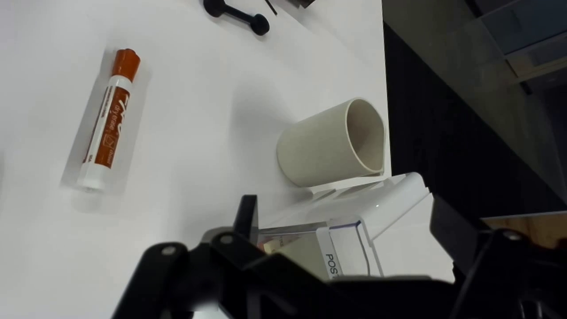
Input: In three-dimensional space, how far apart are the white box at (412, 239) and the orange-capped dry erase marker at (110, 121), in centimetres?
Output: 25
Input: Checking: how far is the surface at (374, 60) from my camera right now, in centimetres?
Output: 60
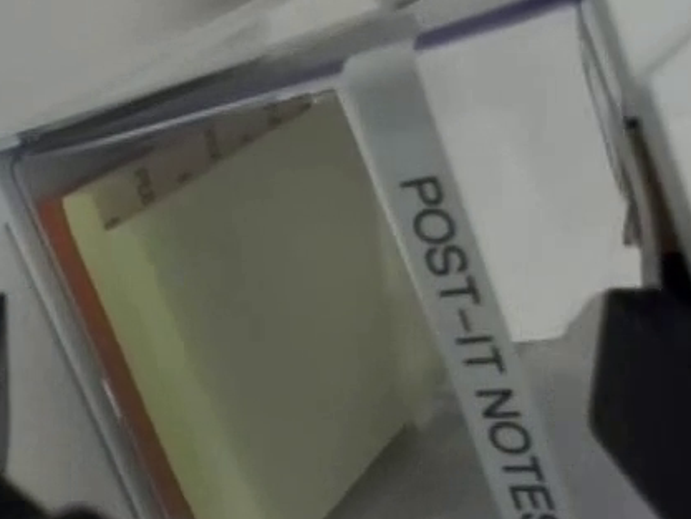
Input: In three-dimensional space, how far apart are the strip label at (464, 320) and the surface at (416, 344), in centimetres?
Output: 10
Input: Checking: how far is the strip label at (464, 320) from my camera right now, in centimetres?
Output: 20
